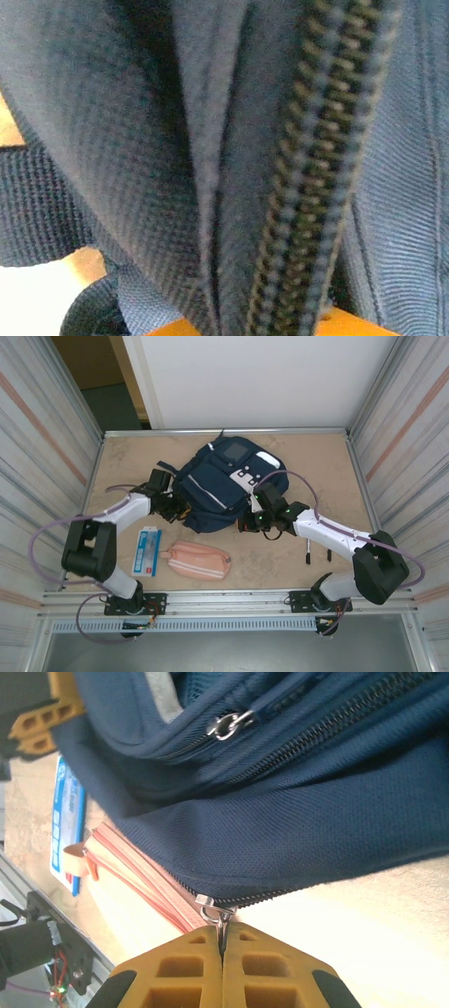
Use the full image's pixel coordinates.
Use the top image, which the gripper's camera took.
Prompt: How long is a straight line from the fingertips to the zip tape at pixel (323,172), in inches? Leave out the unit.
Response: 2.1

